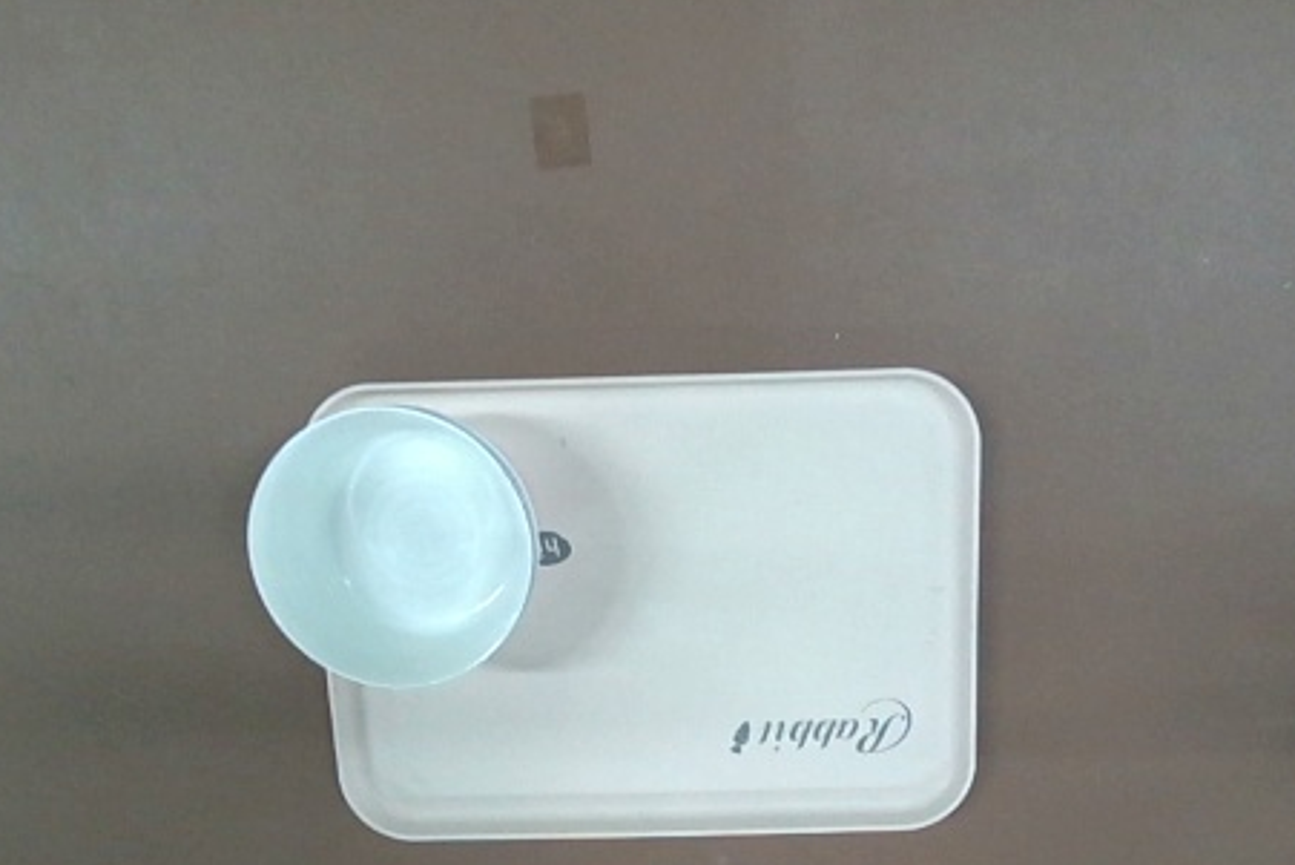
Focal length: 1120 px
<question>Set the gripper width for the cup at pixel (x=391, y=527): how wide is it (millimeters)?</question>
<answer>The true width of the cup at pixel (x=391, y=527) is 119 millimeters.</answer>
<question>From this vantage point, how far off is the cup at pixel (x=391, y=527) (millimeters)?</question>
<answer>The camera is separated from the cup at pixel (x=391, y=527) by 503 millimeters.</answer>
